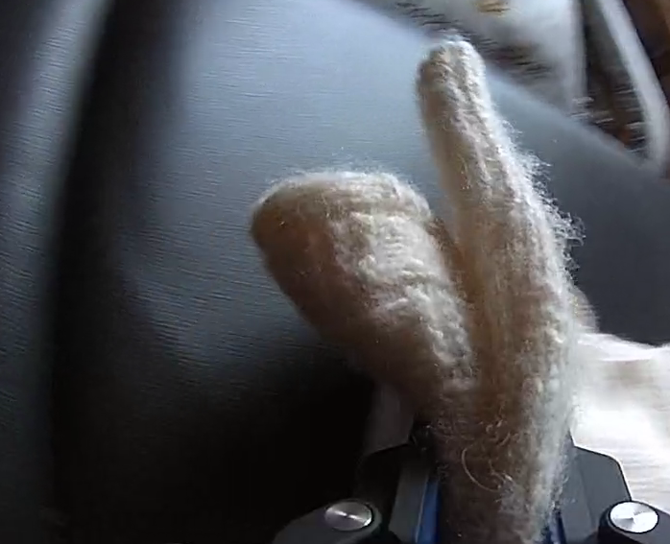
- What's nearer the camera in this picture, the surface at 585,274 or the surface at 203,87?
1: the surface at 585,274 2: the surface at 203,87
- 2
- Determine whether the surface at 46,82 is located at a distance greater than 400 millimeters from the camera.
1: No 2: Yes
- 1
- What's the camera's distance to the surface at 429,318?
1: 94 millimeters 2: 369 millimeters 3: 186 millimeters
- 1
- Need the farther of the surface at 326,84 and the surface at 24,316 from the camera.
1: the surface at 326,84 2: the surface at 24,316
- 1
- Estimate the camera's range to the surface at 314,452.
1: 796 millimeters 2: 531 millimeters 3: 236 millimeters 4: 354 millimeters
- 3
